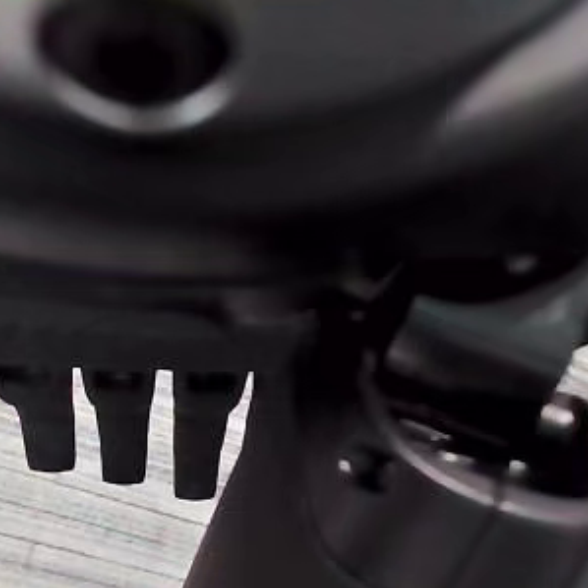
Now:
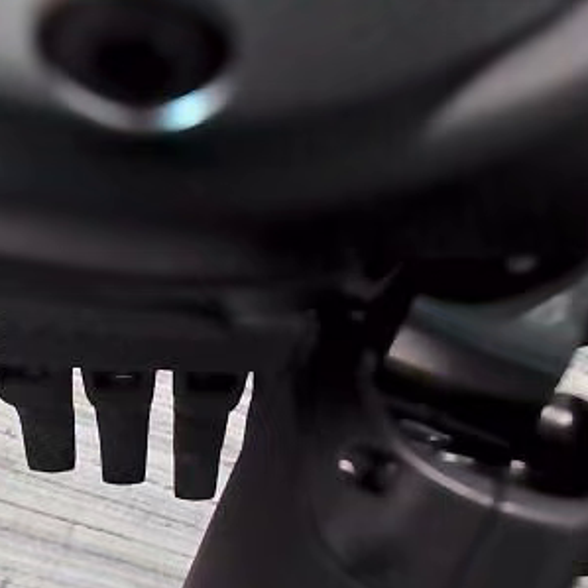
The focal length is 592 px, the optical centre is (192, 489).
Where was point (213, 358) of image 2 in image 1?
on the gripper
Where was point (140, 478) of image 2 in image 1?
on the gripper
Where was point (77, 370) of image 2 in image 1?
on the gripper
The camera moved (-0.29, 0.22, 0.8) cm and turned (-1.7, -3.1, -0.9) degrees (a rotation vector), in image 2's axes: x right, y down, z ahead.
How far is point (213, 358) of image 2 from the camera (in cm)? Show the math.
In image 1: it moves with the camera, so can't triangulate
Depth ≈ 8.2 cm
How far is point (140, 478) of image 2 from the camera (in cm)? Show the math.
In image 1: it moves with the camera, so can't triangulate
Depth ≈ 8.9 cm
